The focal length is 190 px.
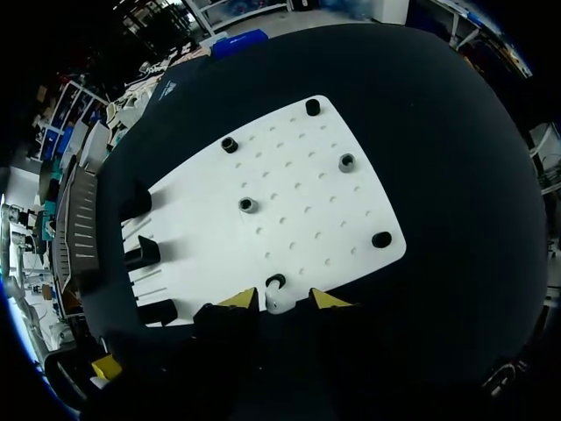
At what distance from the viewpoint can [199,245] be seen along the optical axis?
0.15m

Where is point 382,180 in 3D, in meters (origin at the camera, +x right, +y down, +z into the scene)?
(0.079, -0.032, 0.131)

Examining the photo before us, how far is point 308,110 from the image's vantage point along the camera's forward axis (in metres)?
0.14

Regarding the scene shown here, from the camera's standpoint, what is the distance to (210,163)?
159 mm

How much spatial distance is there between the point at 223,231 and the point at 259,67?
0.684 ft

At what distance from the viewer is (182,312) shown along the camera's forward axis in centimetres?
15.0

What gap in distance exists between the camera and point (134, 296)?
177 mm

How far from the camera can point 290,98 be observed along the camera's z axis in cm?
15.9

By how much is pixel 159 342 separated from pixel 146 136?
0.998 ft

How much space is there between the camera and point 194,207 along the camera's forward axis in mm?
157

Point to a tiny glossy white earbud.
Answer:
(279, 305)

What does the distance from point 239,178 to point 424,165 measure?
0.16 meters

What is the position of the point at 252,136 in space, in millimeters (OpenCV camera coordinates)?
(-29, -75, 152)

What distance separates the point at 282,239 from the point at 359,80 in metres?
0.19

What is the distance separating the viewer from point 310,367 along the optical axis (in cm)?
12.5

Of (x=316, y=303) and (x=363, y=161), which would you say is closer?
(x=316, y=303)

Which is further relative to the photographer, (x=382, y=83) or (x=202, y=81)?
(x=202, y=81)

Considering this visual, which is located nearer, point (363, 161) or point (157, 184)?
point (363, 161)
